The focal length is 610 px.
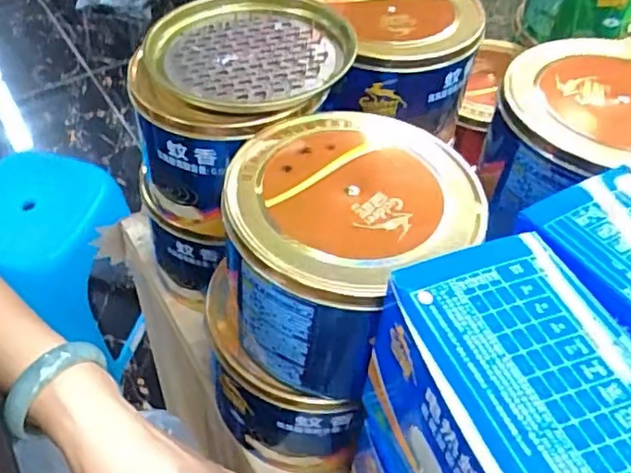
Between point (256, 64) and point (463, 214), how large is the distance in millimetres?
170

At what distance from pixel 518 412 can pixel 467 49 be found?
0.284m

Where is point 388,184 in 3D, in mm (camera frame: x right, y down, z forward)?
(38, -29, 344)

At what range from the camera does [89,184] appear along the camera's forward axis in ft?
3.836

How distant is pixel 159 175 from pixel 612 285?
274mm

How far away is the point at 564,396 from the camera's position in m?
0.243

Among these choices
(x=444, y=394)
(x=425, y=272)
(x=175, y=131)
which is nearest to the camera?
(x=444, y=394)

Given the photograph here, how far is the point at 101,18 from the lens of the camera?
2491 mm

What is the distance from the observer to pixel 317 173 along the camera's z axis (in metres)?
0.347

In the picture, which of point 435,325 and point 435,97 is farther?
point 435,97

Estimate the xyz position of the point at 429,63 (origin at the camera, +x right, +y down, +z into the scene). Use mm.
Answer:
(78, -121, 434)

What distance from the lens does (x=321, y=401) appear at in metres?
0.377

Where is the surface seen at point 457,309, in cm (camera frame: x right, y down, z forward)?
(5.6, 2.9, 26.6)

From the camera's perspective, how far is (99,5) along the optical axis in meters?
2.443

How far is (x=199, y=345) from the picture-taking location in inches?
20.11

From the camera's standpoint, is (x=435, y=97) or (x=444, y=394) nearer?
(x=444, y=394)

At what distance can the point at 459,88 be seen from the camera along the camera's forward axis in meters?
0.476

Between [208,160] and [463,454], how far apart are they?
0.226 metres

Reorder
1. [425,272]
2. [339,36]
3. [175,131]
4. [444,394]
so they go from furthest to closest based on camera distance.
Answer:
[339,36] → [175,131] → [425,272] → [444,394]

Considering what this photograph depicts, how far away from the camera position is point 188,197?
1.371ft

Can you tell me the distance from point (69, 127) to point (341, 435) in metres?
1.827

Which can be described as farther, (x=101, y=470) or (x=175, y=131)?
(x=175, y=131)

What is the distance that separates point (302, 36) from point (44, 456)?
31.9 centimetres
